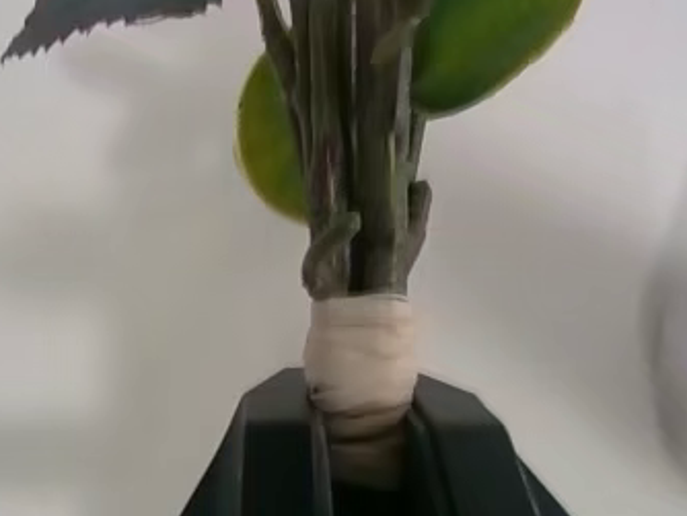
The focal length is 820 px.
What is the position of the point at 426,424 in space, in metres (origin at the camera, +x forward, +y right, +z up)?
(0.080, 0.008, -0.017)

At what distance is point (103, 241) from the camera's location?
0.196 meters

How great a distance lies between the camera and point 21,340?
17.9 centimetres

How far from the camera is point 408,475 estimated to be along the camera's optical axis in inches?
3.09

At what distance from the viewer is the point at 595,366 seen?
22.2cm

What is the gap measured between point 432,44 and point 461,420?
40 mm

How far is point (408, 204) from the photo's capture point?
0.091 m

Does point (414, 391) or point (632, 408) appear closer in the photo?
point (414, 391)

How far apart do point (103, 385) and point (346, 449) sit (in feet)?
0.363

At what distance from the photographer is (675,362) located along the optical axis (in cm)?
23.0

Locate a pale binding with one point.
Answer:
(360,358)

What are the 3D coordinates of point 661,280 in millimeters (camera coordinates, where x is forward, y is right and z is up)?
(245, 94, -7)

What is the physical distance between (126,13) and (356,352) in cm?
6.1

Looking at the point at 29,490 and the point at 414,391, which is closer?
the point at 414,391

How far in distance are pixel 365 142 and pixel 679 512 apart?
0.540ft

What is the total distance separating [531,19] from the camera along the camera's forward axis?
90mm

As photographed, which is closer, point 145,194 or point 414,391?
point 414,391

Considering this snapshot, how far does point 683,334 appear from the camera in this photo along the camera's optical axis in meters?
0.234
